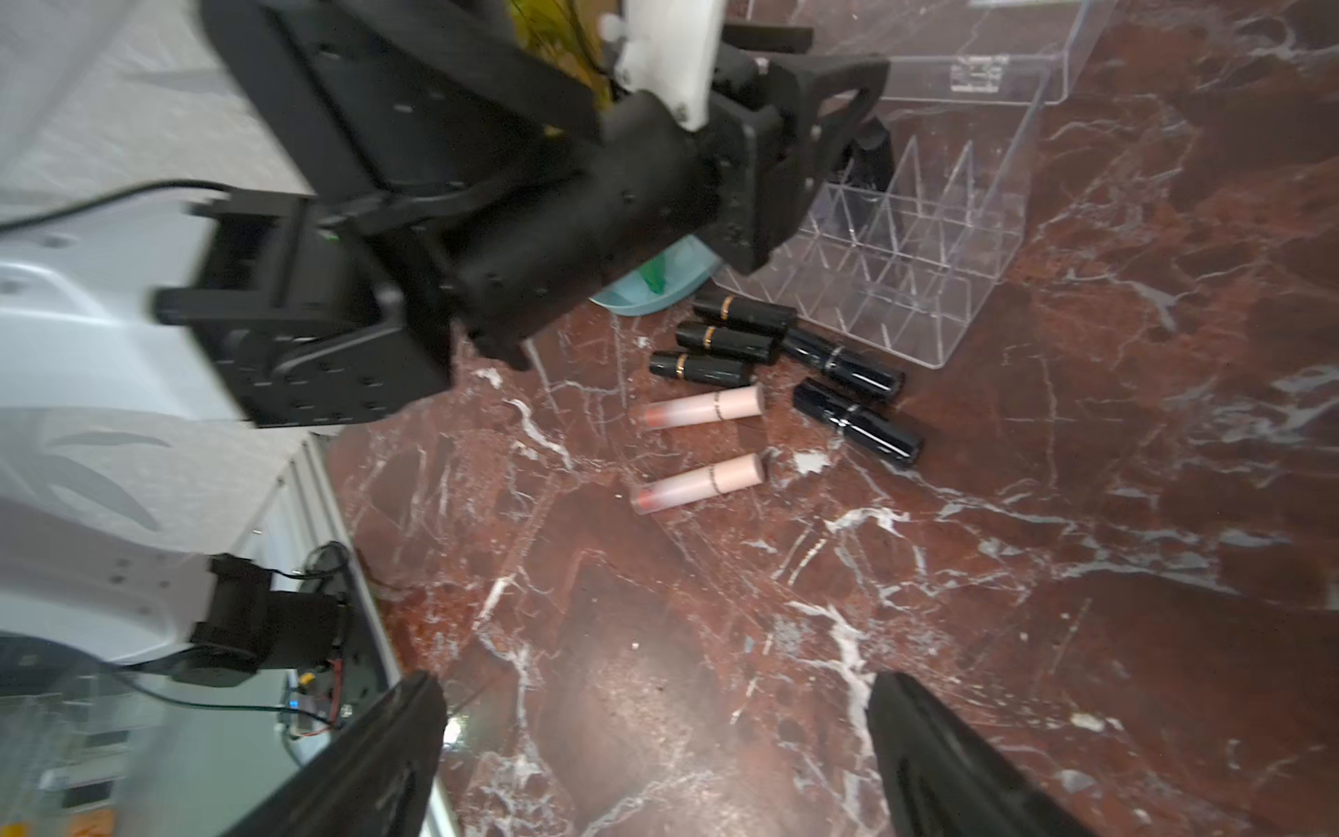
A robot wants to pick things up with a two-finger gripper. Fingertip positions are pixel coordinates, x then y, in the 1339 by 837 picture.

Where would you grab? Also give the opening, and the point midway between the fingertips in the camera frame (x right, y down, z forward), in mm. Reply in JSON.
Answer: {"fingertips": [[695, 460], [702, 519]], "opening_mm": 39, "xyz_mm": [30, 43, 319]}

